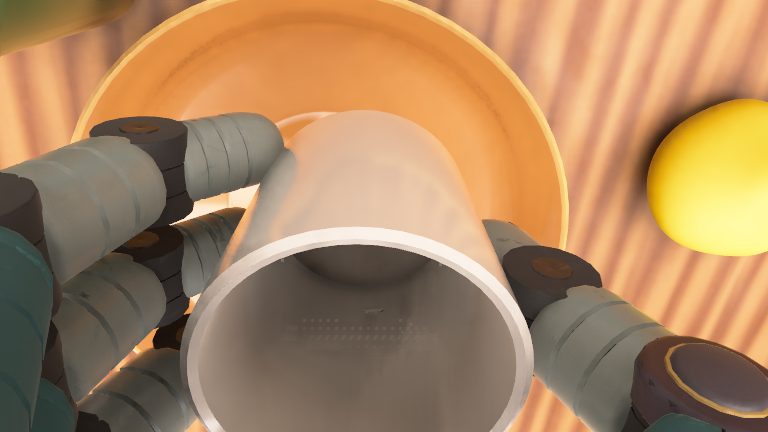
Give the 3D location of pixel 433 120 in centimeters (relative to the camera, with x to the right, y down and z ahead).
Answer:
(2.8, -5.3, 29.5)

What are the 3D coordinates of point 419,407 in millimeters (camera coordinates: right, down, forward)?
(11, 57, 158)

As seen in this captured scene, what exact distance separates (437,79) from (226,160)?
15.0 centimetres

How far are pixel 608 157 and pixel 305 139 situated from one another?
0.740ft

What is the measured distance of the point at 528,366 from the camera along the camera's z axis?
0.398ft

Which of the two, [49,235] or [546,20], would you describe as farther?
[546,20]

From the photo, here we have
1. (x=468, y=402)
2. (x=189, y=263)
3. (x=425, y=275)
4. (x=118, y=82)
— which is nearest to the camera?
(x=468, y=402)

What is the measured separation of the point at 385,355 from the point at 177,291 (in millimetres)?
72

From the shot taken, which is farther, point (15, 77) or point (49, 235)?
point (15, 77)

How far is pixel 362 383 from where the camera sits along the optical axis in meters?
0.17

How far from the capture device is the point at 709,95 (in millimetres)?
309

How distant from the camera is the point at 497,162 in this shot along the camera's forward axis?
0.30 m

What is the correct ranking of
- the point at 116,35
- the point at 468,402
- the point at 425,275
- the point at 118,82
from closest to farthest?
the point at 468,402 < the point at 425,275 < the point at 118,82 < the point at 116,35

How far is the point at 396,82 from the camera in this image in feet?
0.93

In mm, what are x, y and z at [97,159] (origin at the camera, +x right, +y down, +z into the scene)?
(-70, -14, 129)

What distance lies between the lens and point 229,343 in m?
0.14

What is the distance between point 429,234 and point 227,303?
0.216 ft

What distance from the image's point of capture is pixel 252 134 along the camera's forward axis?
169 mm

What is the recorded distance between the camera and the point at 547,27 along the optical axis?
0.29 meters

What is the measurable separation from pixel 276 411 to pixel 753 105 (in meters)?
0.29

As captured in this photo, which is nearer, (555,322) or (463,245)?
(463,245)

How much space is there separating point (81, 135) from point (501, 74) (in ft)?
0.65

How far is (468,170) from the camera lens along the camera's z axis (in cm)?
30.8
